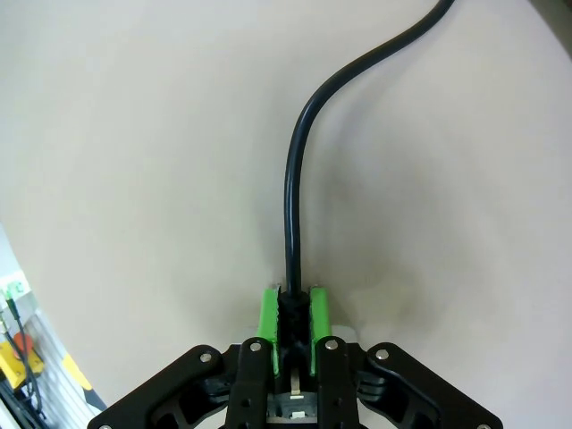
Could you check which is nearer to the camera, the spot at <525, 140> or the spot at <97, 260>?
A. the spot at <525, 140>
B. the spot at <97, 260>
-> A.
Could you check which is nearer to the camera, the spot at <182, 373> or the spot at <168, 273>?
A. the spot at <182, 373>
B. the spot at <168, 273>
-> A.
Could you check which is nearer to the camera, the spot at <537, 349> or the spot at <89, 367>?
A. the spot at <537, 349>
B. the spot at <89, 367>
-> A.
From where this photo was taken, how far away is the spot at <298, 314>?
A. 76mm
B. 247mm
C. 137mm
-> C.
